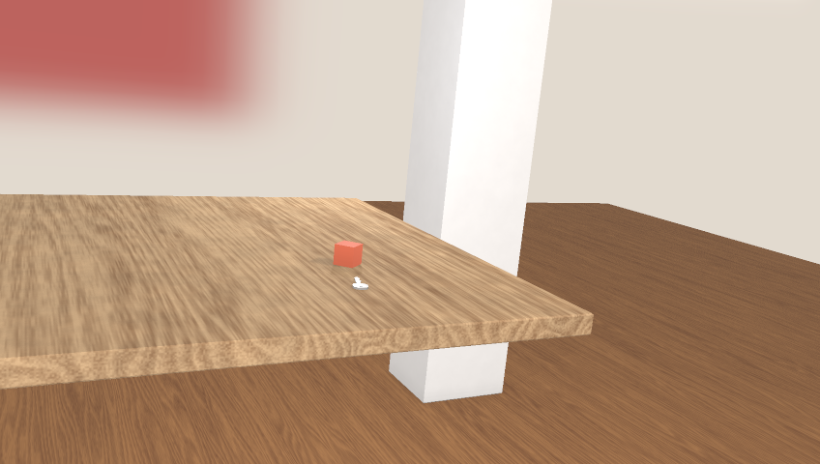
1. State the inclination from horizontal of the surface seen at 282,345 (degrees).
90
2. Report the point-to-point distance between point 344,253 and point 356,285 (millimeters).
107
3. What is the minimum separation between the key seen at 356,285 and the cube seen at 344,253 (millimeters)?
55
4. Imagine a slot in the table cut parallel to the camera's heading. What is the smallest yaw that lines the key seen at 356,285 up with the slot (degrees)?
12
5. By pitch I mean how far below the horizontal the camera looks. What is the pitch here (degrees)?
12
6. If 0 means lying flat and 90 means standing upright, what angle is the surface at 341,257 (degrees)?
90
